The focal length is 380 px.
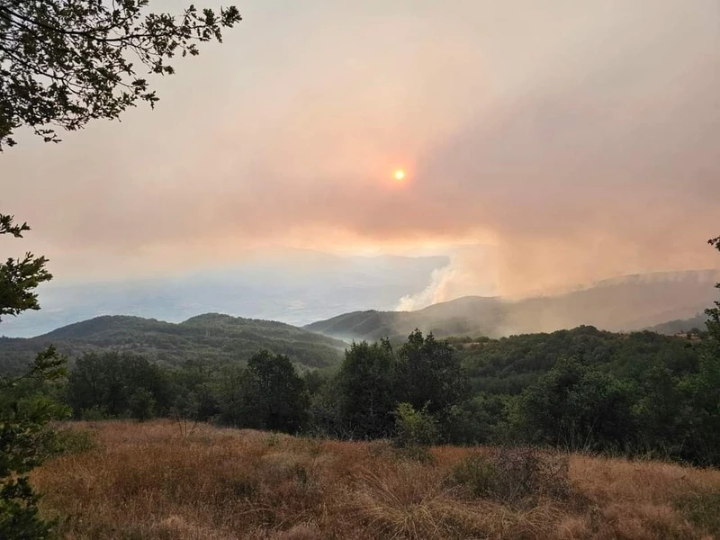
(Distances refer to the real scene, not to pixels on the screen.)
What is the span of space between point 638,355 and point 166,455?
3194 inches

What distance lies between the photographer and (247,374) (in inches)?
1604

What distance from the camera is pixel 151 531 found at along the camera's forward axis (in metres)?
4.83

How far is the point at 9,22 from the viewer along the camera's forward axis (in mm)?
3553

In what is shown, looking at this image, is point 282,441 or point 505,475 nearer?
point 505,475

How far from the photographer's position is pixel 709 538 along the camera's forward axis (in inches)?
200

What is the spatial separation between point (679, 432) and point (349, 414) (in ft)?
76.6

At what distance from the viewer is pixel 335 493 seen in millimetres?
6449

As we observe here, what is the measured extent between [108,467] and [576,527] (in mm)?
8189

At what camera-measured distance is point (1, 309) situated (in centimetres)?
316

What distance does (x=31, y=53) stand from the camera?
373cm

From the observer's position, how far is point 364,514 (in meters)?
5.63

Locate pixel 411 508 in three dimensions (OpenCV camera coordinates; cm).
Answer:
(78, 359, 574)

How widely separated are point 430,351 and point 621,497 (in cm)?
2638

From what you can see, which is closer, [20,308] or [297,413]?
[20,308]

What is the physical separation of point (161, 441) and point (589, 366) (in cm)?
2792

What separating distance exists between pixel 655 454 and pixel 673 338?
82.2 meters

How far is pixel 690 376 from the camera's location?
96.6 feet

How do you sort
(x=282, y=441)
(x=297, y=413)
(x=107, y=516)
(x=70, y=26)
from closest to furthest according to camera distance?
(x=70, y=26)
(x=107, y=516)
(x=282, y=441)
(x=297, y=413)

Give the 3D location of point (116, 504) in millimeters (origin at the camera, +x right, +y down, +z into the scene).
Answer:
(-3762, 3623, 5910)

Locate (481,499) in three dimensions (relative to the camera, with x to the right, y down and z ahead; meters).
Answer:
(2.05, 3.85, 6.42)

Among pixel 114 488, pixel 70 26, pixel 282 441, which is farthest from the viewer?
pixel 282 441

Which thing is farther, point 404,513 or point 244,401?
point 244,401
